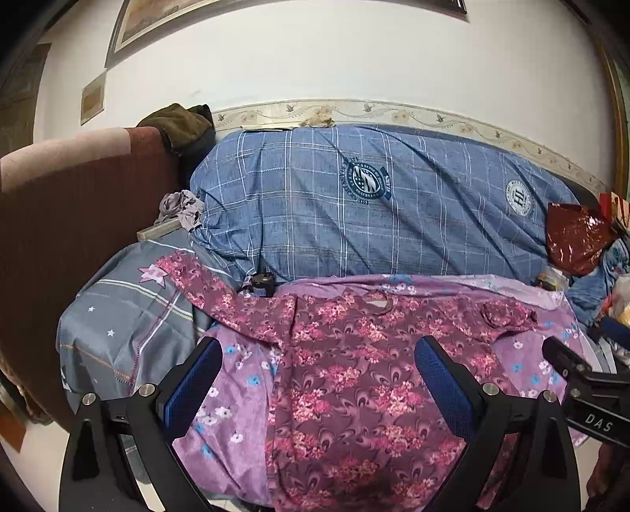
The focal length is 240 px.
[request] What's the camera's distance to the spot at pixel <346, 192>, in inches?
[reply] 24.6 in.
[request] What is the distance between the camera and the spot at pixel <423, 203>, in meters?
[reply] 0.599 m.
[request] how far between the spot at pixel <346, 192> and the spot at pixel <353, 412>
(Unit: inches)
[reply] 20.5 in.
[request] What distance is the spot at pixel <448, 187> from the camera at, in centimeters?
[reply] 58.5 cm.
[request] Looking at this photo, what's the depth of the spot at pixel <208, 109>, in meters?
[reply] 0.749 m.
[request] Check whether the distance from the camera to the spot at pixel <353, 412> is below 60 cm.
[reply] Yes.
